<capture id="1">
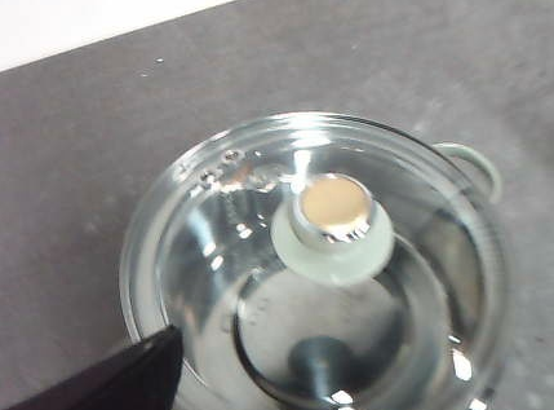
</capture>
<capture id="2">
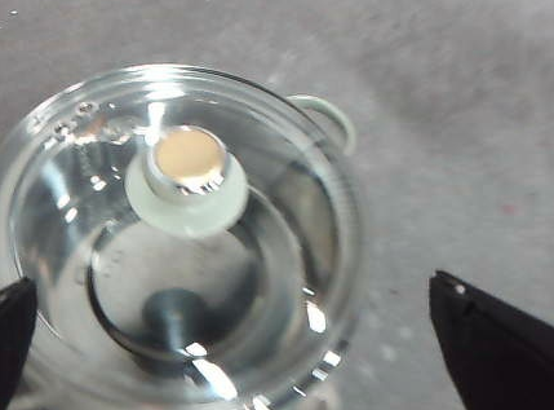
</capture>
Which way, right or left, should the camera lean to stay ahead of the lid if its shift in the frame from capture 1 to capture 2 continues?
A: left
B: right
A: left
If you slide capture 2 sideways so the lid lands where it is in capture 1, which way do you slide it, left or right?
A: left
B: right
B: right
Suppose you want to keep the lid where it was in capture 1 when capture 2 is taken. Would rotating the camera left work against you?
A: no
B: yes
A: no
